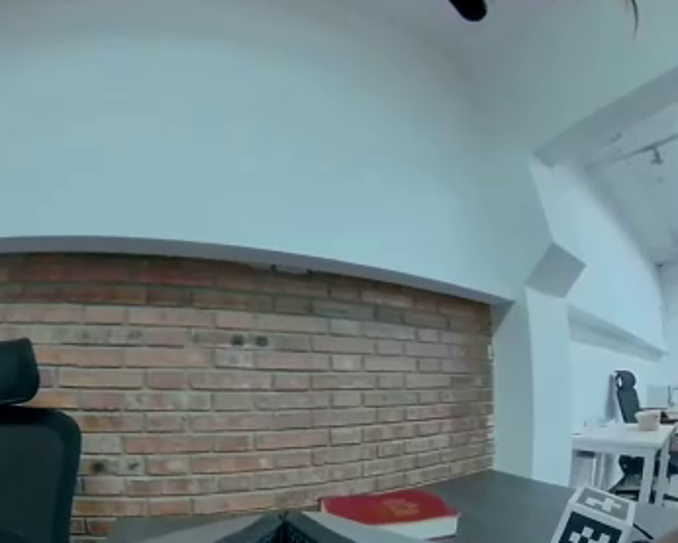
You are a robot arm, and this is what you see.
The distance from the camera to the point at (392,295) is 44.7 inches.
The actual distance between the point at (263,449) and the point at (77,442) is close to 19.8 inches.
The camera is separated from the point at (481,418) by 46.0 inches.
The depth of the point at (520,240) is 51.8 inches.
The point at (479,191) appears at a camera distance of 55.6 inches.
